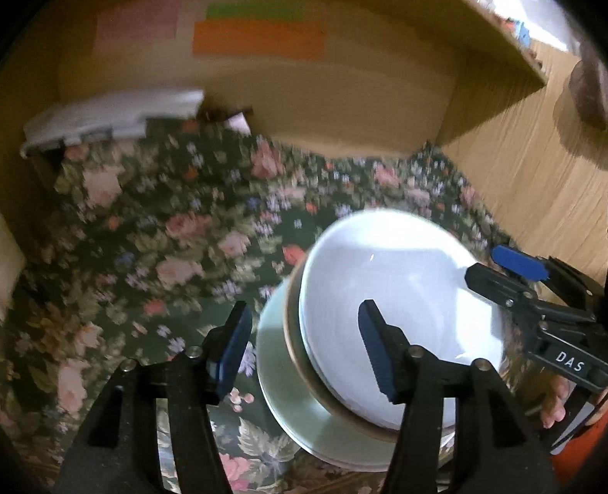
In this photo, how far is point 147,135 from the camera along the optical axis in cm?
20.2

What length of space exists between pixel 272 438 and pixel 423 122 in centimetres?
58.1

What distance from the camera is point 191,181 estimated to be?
0.279 m

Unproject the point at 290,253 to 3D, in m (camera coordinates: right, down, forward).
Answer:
(-0.015, 0.007, 0.266)

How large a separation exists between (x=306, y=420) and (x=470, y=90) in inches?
23.49

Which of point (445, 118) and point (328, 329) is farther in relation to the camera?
point (445, 118)

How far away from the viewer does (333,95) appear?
351 mm

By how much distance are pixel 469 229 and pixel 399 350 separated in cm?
43.1

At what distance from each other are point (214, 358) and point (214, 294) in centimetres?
14.5

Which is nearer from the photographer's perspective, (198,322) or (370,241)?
(370,241)

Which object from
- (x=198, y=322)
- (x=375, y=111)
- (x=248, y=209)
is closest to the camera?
(x=198, y=322)

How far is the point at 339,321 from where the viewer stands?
141 mm

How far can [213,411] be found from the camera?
131 millimetres

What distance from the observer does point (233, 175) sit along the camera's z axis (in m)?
0.304

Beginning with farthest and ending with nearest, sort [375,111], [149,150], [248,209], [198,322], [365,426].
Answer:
[375,111]
[248,209]
[149,150]
[198,322]
[365,426]

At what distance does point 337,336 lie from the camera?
0.442 feet

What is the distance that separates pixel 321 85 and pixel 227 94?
0.515 feet

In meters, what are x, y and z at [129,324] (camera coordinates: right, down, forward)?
(-0.159, 0.071, 0.163)

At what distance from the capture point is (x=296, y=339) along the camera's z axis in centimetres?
10.3

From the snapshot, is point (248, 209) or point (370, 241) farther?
point (248, 209)

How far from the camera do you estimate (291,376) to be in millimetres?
140

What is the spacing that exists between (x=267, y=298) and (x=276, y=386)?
95 mm

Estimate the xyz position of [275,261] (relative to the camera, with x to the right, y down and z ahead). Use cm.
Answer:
(-3.1, 1.5, 25.4)
